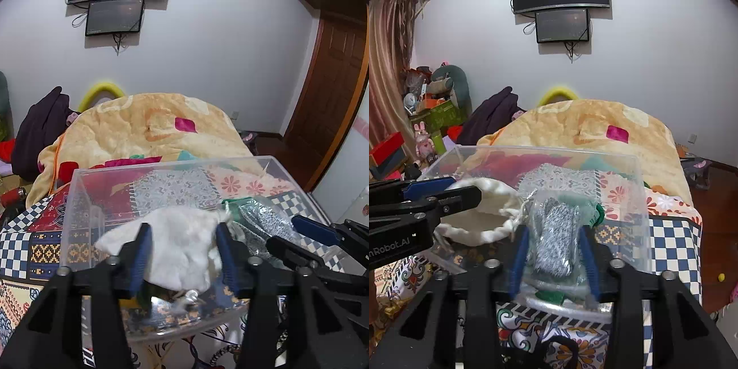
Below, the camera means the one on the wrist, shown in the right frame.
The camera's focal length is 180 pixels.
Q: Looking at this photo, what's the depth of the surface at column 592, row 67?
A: 112.4 centimetres
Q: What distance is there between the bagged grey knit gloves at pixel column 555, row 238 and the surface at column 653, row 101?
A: 151.6 centimetres
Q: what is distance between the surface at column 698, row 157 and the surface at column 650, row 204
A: 126.8 centimetres
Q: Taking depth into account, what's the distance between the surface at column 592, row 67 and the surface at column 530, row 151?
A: 130.6 centimetres
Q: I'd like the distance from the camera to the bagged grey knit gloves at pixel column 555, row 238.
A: 11.9 centimetres
